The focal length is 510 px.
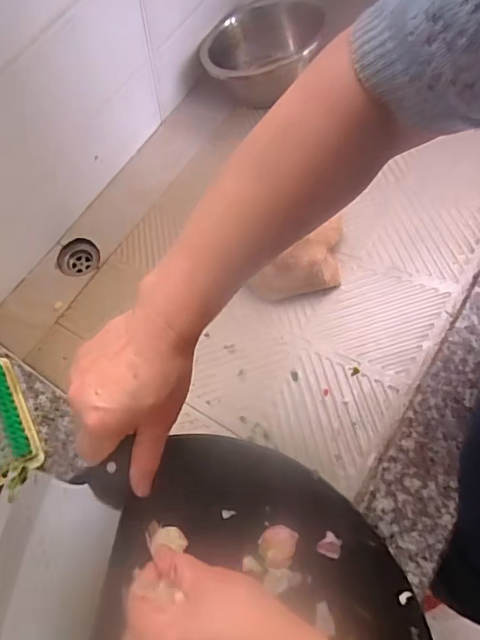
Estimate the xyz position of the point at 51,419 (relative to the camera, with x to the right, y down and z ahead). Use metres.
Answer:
(-0.166, 0.085, 0.432)

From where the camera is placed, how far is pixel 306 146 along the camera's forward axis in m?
0.305

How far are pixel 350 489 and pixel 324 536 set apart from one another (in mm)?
81

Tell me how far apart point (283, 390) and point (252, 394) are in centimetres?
3.1

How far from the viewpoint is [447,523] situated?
430 mm

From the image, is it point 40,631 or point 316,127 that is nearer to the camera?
point 316,127

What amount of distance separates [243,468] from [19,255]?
43.6cm

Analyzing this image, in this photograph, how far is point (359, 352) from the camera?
1.672ft

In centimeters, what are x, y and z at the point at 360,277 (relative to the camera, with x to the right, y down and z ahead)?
(12.4, -4.7, 55.2)

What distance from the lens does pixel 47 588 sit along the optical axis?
0.382 m

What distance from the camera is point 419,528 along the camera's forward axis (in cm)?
42.8

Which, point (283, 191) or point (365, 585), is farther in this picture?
point (365, 585)

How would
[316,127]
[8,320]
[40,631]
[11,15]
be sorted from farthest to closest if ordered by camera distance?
[8,320] → [11,15] → [40,631] → [316,127]

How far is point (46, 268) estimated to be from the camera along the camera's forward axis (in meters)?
0.678

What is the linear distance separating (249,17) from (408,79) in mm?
553

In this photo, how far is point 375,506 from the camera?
1.410 feet

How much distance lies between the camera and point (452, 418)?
45.5cm

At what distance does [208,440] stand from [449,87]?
0.962 feet

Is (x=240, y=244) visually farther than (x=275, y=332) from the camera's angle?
No

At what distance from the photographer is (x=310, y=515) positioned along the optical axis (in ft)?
1.279

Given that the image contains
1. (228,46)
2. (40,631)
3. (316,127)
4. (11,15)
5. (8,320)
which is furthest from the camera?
(228,46)

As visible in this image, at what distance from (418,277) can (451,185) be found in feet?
0.363

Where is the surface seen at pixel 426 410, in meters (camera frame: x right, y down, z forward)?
(0.156, 0.075, 0.459)
